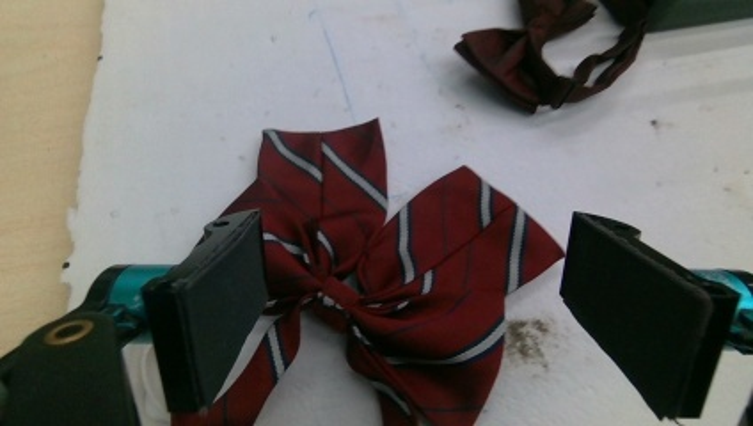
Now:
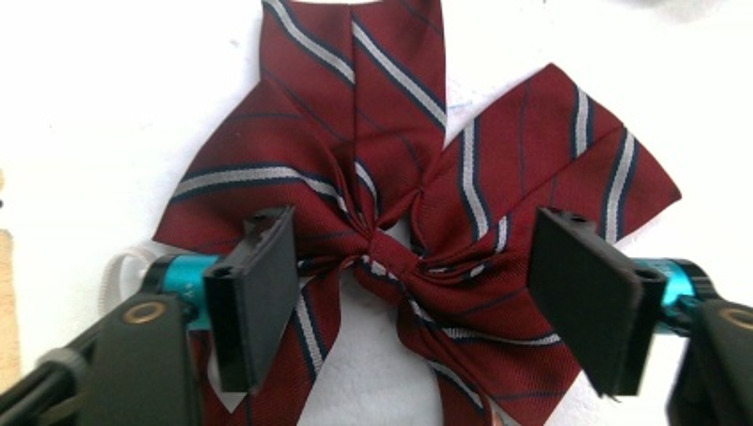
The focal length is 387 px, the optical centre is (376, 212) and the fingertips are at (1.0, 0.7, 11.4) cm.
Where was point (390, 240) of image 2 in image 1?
[339, 283]
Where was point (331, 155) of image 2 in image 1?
[301, 226]
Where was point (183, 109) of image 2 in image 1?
[201, 200]
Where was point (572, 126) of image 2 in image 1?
[479, 207]
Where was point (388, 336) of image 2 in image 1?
[340, 364]
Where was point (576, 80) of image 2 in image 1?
[480, 176]
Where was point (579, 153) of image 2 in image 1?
[485, 225]
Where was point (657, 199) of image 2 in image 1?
[546, 257]
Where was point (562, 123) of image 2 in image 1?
[471, 204]
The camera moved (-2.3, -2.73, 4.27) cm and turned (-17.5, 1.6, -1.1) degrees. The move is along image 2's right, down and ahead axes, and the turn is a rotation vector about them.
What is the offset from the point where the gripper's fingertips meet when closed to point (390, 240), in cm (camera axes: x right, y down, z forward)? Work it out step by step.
In image 1: (339, 283)
Lens distortion: small
Corrected for the turn = (339, 283) rotated by (17.5, -1.6, 1.1) degrees = (328, 163)
Shift in y = 163 − 240 = -77 px
Pixels from centre = 163 − 212 = -49 px
Depth = (focal length × move down − pixels from centre × move ahead) / shift = (387 × (-2.73) − (-49) × 4.27) / (-77) = (-1056.51 − (-209.23)) / (-77) = -847.28 / (-77) = 11.0 cm
Right of the camera = (x − centre x) × depth / focal length = (390 − 376) × 11.0 / 387 = 0.4 cm
Down from the camera = (y − centre y) × depth / focal length = (240 − 212) × 11.0 / 387 = 0.8 cm
Offset = (right, down, depth) − fingertips = (0.4, 0.8, 11.0) − (1.0, 0.7, 11.4) = (-0.6, 0.1, -0.4) cm
Between the fingers? yes
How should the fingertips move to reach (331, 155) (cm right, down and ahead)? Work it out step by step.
In image 1: (301, 226)
Lens distortion: small
Corrected for the turn = (301, 226) rotated by (17.5, -1.6, 1.1) degrees = (288, 103)
Shift in y = 103 − 155 = -52 px
Pixels from centre = 103 − 212 = -109 px
Depth = (focal length × move down − pixels from centre × move ahead) / shift = (387 × (-2.73) − (-109) × 4.27) / (-52) = (-1056.51 − (-465.43)) / (-52) = -591.08 / (-52) = 11.4 cm
Right of the camera = (x − centre x) × depth / focal length = (331 − 376) × 11.4 / 387 = -1.3 cm
Down from the camera = (y − centre y) × depth / focal length = (155 − 212) × 11.4 / 387 = -1.7 cm
Offset = (right, down, depth) − fingertips = (-1.3, -1.7, 11.4) − (1.0, 0.7, 11.4) = (-2.3, -2.4, 0.0) cm
Between the fingers? no
